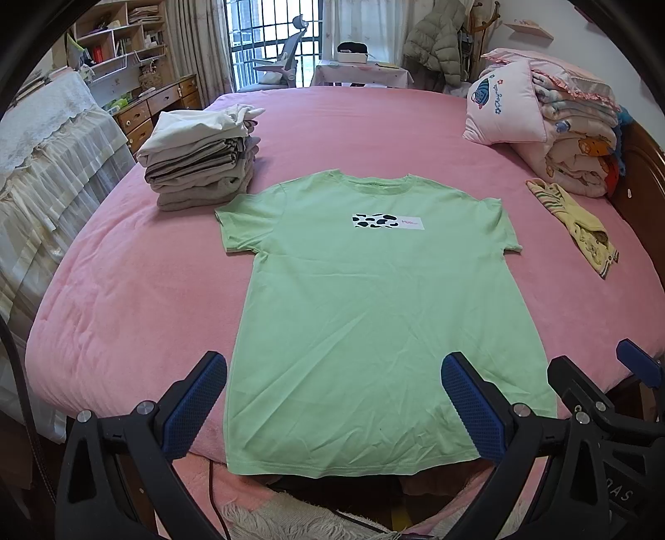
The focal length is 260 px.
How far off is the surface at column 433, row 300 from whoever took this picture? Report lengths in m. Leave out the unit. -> 0.359
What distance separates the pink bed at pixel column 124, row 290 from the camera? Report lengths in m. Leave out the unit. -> 0.365
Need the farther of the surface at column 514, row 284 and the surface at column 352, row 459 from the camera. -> surface at column 514, row 284
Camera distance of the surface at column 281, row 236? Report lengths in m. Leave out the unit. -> 0.439
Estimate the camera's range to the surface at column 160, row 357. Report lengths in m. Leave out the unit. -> 0.300
